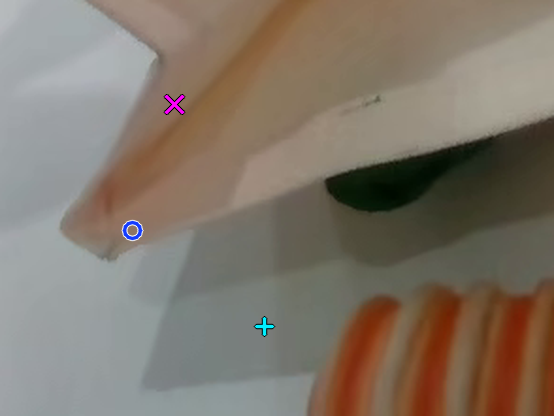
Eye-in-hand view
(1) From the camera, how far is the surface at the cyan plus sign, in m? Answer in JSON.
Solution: {"answer_m": 0.340}
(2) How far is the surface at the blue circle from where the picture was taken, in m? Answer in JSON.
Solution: {"answer_m": 0.329}
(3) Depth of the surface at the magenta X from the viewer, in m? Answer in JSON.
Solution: {"answer_m": 0.350}
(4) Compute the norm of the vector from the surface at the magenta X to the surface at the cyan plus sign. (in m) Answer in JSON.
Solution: {"answer_m": 0.072}
